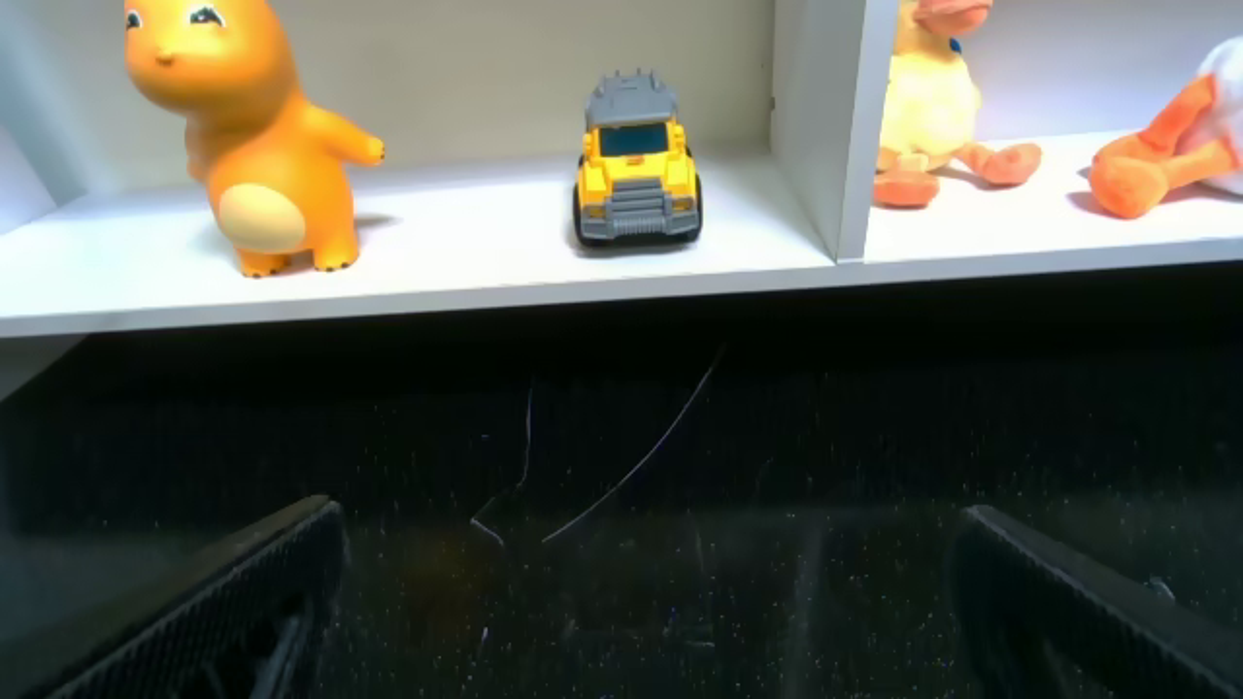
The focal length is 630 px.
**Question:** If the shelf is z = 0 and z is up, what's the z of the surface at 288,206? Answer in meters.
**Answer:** It's 0.041 meters up.

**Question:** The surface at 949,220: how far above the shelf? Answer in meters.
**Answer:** It's 0.000 meters up.

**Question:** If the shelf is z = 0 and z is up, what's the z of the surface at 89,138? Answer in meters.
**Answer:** Its height is 0.042 meters.

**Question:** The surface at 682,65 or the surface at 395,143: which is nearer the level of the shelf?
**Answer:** The surface at 395,143 is lower.

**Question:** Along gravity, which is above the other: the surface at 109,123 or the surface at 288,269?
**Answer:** The surface at 109,123 is higher.

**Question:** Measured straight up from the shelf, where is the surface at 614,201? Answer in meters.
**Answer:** Its height is 0.031 meters.

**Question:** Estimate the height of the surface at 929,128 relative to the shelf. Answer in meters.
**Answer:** It's 0.034 meters up.

